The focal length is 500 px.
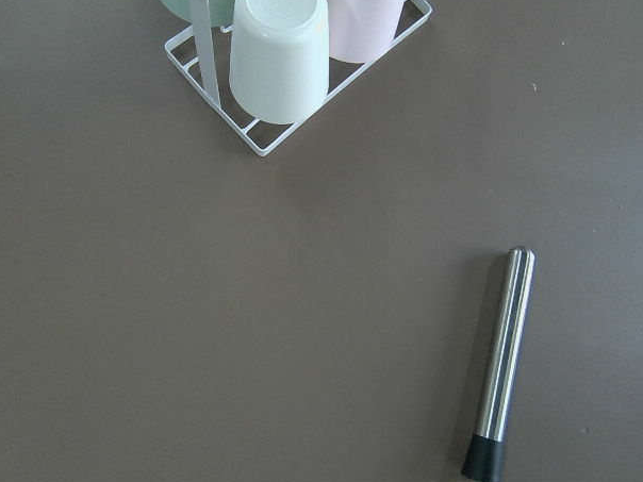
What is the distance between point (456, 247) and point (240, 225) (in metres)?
0.20

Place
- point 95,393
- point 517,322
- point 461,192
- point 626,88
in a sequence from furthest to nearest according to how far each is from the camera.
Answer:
point 626,88, point 461,192, point 517,322, point 95,393

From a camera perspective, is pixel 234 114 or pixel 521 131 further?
pixel 521 131

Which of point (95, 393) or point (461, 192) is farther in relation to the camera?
point (461, 192)

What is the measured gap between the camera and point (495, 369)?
17.17 inches

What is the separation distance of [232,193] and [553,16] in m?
0.39

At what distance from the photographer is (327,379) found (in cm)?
42.7

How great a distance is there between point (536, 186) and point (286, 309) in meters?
0.27

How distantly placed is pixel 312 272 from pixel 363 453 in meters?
0.16

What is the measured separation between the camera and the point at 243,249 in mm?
436

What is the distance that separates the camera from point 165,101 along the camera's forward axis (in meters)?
0.45

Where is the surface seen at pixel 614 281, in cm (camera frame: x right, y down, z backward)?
(28.6, 3.9, -48.2)

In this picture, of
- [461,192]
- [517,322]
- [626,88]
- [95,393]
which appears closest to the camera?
[95,393]

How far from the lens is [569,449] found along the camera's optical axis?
44.6 cm

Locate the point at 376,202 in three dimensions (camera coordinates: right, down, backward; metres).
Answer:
(0.051, -0.036, -0.461)

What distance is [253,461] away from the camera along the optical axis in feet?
1.33

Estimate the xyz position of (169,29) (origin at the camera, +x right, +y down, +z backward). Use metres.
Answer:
(-0.142, -0.198, -0.463)

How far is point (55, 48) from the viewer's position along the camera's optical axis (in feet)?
1.46

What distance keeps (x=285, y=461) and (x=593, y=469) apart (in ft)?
0.92

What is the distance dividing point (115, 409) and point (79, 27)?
0.34 metres

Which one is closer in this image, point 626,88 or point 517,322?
point 517,322

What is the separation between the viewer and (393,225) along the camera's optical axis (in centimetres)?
46.0

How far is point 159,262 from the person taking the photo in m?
0.42
